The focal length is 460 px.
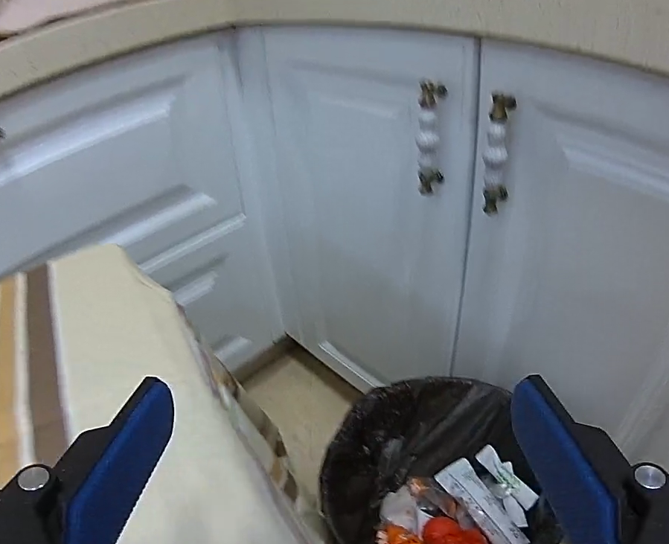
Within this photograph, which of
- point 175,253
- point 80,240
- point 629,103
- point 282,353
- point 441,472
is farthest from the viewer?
point 282,353

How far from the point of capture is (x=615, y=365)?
406 millimetres

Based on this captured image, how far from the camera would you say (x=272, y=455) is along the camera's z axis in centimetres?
39.8

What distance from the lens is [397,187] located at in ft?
1.721

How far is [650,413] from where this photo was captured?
15.39 inches

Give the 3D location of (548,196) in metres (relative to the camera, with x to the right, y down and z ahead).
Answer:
(0.197, -0.069, 0.386)

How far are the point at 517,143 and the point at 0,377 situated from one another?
476mm

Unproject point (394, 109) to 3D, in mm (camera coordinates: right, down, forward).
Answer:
(64, -175, 470)

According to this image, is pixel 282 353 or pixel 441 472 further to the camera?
pixel 282 353

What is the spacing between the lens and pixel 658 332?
0.351 meters

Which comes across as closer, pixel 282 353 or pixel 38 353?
pixel 38 353

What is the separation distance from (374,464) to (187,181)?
19.06 inches

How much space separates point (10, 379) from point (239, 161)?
0.527 m

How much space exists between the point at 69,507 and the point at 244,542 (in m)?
0.147

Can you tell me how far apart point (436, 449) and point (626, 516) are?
0.488 metres

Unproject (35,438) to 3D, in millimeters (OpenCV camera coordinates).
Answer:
(-187, 105, 229)

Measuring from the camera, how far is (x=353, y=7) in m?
0.412

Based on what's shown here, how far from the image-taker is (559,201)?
0.380 metres

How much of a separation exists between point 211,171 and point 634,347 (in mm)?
625

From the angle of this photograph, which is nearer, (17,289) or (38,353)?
(38,353)

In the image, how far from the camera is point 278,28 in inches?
21.42

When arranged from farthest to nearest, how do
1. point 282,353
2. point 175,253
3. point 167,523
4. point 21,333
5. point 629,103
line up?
point 282,353
point 175,253
point 21,333
point 629,103
point 167,523

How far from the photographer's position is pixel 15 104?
0.432 m
